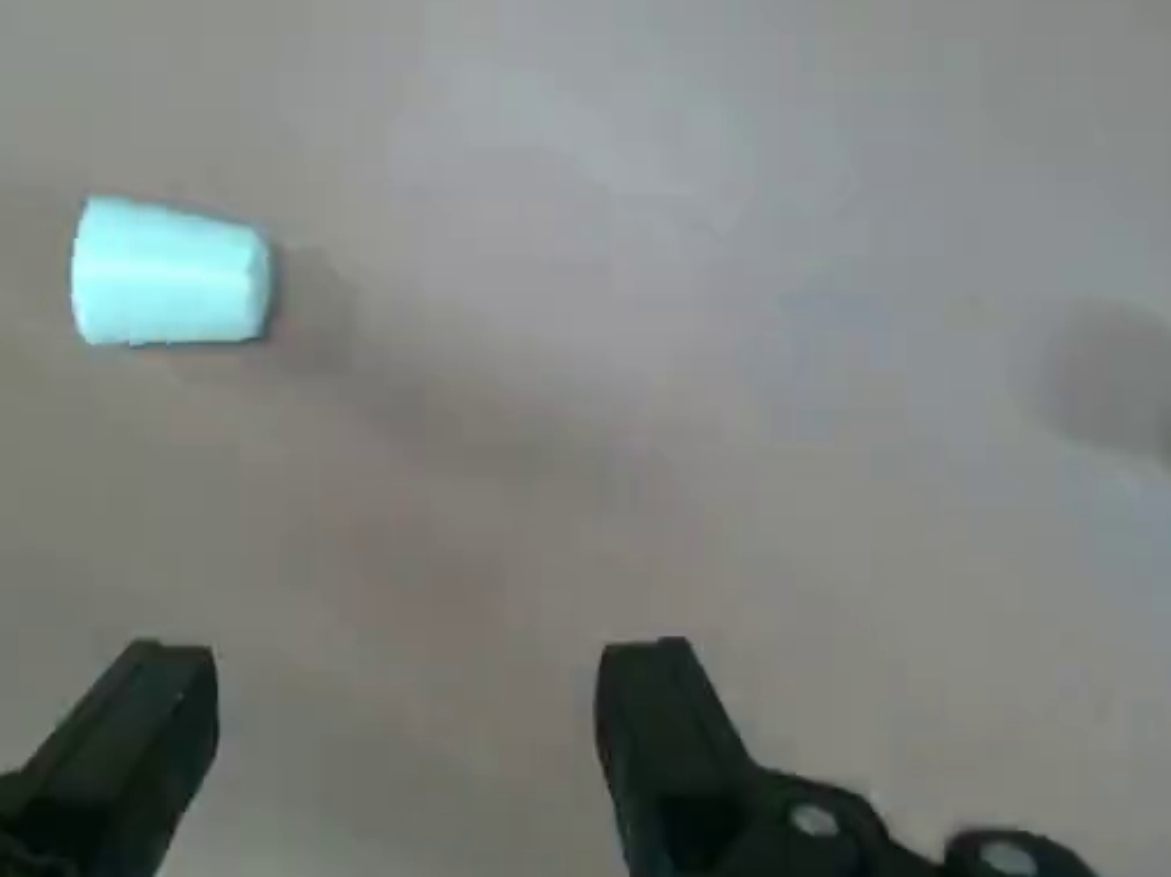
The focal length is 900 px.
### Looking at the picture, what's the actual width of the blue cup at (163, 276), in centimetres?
7

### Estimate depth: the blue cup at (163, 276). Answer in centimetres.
43

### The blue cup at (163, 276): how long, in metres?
0.09

